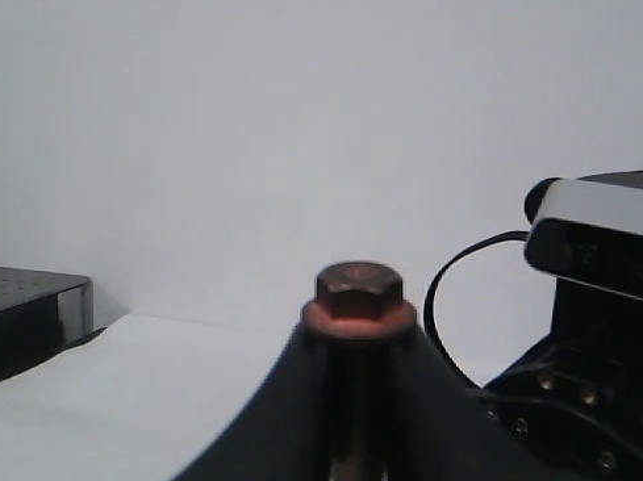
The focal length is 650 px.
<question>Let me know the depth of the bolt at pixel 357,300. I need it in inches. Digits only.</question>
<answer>4.2</answer>
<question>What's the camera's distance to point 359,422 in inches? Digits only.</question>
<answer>4.3</answer>
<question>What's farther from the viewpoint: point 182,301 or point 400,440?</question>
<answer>point 182,301</answer>
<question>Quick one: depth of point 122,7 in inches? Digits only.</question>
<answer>31.9</answer>
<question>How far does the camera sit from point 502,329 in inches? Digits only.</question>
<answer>29.1</answer>
